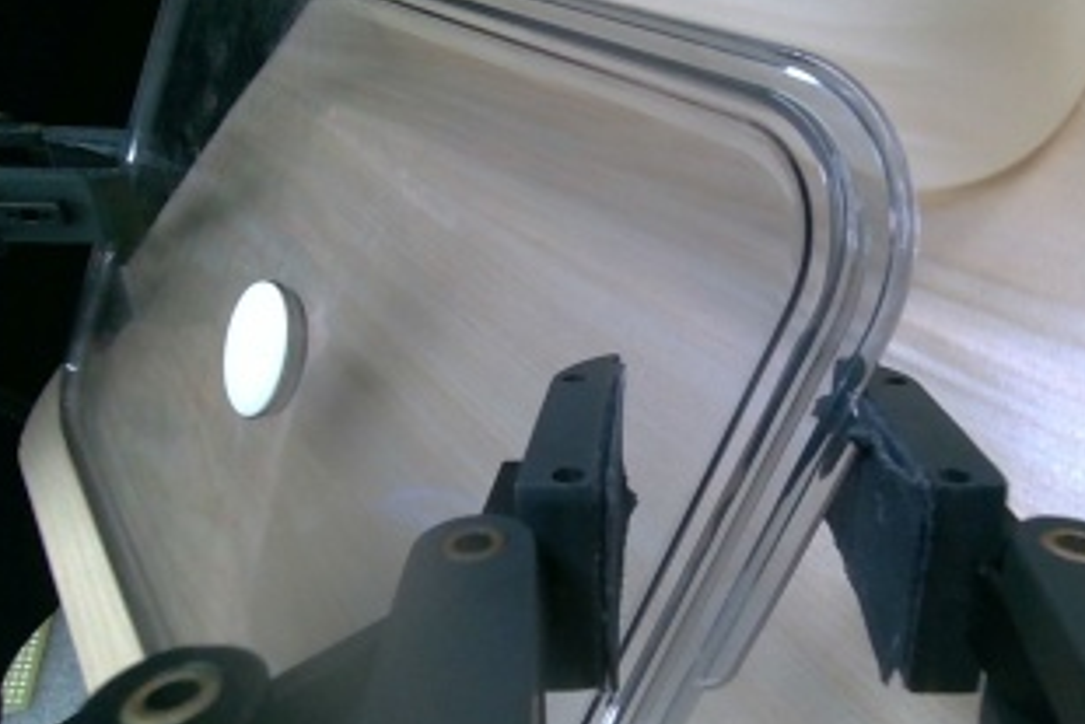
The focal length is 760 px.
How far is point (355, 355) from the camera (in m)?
0.22
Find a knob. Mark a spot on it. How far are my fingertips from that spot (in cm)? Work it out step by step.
Where the fingertips would meet: pixel (719, 429), depth ≈ 11.2 cm
Knob: pixel (260, 351), depth ≈ 23.6 cm
Forward = object depth - fingertip depth = 23.6 - 11.2 = 12.4 cm
Right of the fingertips ≈ -13.3 cm
Down from the fingertips ≈ -1.5 cm
Total distance = √(forward² + right² + down²) = √(12.4² + (-13.3)² + (-1.5)²) = 18.2 cm
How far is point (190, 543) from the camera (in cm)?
23.2
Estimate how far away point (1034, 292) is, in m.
0.13
